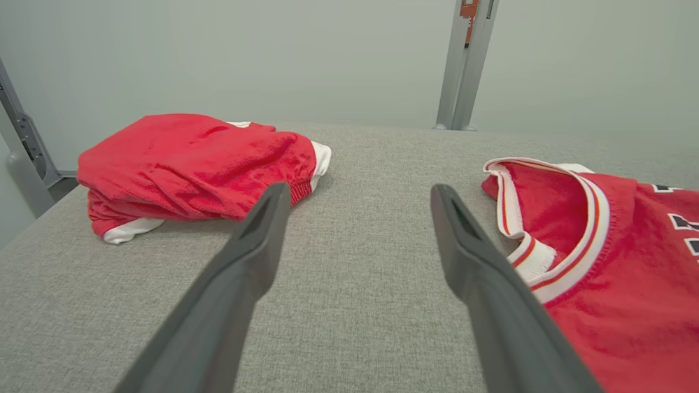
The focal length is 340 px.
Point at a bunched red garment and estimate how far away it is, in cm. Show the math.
Pixel: (195, 169)
Edge pixels: (87, 189), (319, 143)
Size in the image = sqrt((319 - 87)^2 + (189 - 143)^2) = 237 px
Physical size: about 18.2 cm
Depth = focal length * physical size / size in the image = 340 * 18.2 / 237 = 26.1 cm
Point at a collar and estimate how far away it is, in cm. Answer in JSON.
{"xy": [553, 229], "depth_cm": 25.7}
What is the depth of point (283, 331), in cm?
20.1
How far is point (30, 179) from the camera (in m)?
0.619
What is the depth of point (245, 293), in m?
0.074
